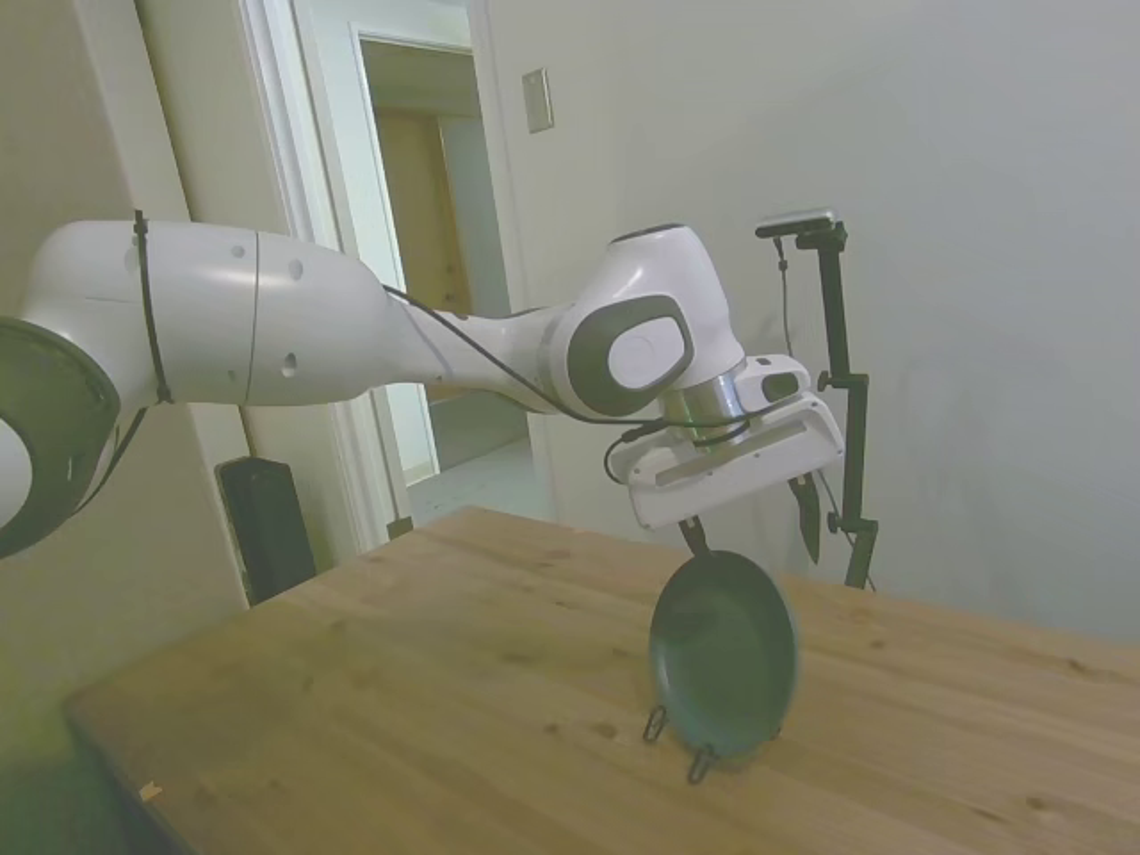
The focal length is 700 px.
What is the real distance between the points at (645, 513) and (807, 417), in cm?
16.7
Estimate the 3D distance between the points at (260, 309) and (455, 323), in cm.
20.2
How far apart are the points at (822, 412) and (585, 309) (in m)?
0.233
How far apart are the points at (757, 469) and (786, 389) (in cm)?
8.0
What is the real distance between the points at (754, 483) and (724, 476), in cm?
2.9
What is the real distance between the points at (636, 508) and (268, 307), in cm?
36.4
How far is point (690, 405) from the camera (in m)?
0.587
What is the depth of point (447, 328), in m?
0.577
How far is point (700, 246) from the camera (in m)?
0.566
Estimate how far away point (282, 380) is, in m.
0.419
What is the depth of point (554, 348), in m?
0.534
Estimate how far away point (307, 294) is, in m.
0.411
